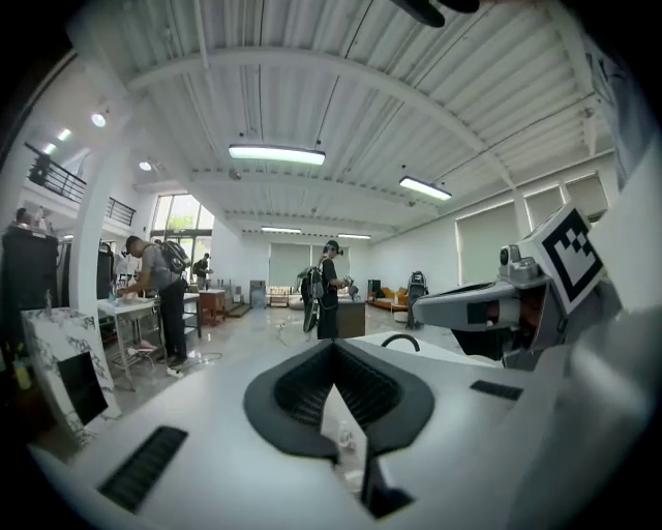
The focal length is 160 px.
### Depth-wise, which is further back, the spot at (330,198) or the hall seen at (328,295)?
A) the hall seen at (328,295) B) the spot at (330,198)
B) the spot at (330,198)

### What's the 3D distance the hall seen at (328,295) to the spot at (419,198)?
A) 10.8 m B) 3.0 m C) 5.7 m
B) 3.0 m

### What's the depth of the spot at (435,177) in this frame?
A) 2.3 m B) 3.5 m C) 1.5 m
A) 2.3 m

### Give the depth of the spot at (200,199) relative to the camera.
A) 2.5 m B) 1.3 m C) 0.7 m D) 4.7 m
A) 2.5 m

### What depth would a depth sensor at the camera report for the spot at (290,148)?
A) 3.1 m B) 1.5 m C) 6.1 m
B) 1.5 m

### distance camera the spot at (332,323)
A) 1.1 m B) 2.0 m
B) 2.0 m

